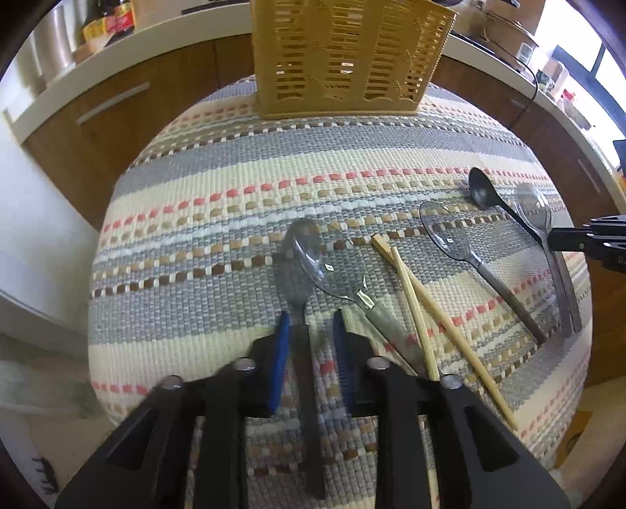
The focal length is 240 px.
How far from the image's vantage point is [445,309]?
13.8cm

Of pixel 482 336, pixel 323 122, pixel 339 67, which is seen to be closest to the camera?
pixel 482 336

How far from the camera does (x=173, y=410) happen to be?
0.172ft

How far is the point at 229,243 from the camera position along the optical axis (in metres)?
0.15

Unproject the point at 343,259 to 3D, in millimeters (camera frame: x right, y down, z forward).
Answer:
(19, 0, 147)

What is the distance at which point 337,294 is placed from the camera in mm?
138

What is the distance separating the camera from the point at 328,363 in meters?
0.12

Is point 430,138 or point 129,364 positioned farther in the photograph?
point 430,138

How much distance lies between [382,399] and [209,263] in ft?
0.40

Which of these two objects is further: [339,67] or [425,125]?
[425,125]

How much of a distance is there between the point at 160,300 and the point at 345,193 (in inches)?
5.70

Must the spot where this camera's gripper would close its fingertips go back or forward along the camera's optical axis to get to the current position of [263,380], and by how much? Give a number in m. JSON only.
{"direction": "back", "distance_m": 0.057}

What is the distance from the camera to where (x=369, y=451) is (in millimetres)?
101

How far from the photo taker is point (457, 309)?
0.454ft

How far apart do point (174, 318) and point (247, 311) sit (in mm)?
47

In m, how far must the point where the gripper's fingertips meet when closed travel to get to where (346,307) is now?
0.02

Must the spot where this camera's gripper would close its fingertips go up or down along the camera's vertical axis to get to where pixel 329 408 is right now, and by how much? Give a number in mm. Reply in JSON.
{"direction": "down", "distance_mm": 45}

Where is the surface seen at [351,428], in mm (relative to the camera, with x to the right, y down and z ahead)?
(21, 92, 107)

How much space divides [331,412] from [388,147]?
0.693 ft

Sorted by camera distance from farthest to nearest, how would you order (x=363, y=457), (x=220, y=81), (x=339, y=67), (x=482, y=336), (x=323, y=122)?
(x=220, y=81) → (x=323, y=122) → (x=339, y=67) → (x=482, y=336) → (x=363, y=457)

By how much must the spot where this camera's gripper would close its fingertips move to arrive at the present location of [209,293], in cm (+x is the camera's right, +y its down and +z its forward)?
(-6.1, -1.5, 0.2)

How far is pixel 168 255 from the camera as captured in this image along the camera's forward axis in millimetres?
139

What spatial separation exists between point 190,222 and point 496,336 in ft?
0.77

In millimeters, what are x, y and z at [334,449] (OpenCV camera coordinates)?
(12, 104, 101)

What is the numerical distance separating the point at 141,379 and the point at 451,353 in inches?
7.65

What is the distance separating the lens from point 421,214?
16.5cm

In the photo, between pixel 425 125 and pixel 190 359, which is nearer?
pixel 190 359
